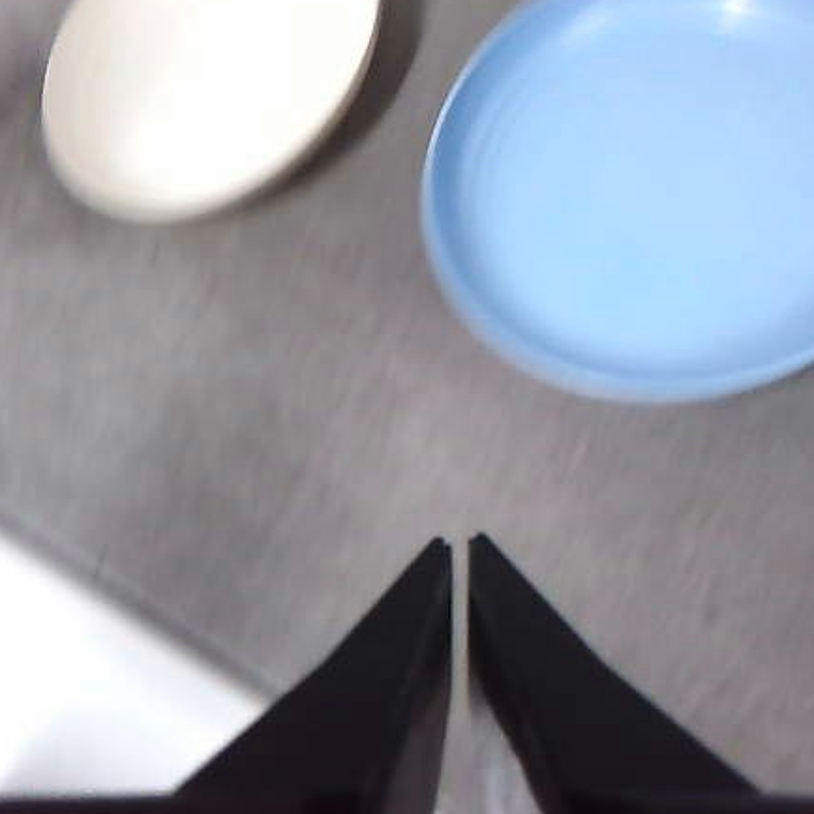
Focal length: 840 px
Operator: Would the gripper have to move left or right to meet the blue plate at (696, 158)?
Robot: Right.
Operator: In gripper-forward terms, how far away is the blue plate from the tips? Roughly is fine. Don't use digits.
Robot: Twenty-five centimetres.
